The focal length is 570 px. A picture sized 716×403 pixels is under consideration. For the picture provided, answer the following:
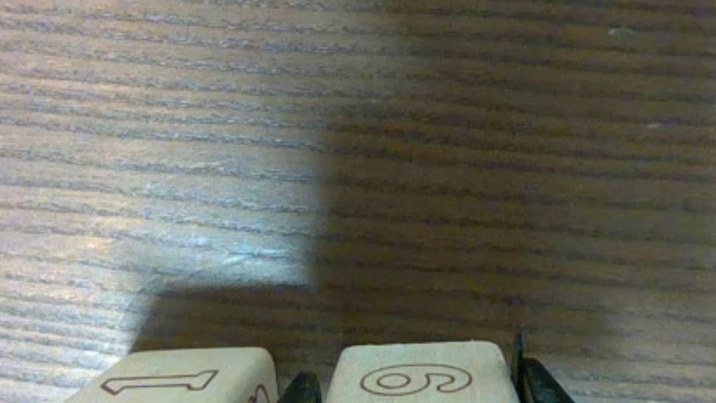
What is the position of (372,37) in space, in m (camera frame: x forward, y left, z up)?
(0.101, -0.003, 0.029)

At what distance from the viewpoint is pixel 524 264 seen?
10.2cm

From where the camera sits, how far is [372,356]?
0.321 ft

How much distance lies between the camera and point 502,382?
0.085m

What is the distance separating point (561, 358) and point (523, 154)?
0.039 m

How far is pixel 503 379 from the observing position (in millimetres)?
87

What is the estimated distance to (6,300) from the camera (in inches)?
4.58

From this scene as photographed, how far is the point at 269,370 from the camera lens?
10.7 cm

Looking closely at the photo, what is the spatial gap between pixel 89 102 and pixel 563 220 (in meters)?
0.090

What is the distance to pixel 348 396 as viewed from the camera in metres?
0.084

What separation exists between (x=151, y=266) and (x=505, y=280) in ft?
0.220

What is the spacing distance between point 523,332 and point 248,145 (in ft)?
0.201

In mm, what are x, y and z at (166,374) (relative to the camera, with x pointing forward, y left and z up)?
(100, 33, -30)

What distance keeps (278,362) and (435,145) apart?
51 millimetres

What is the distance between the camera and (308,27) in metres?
0.102

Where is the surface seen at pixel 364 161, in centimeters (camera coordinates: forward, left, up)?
(10.4, -0.1, 0.7)

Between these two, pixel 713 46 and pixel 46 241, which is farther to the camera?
pixel 46 241

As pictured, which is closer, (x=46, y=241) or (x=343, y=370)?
(x=343, y=370)

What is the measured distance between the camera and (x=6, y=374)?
11.8 centimetres

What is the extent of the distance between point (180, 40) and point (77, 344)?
6.2cm
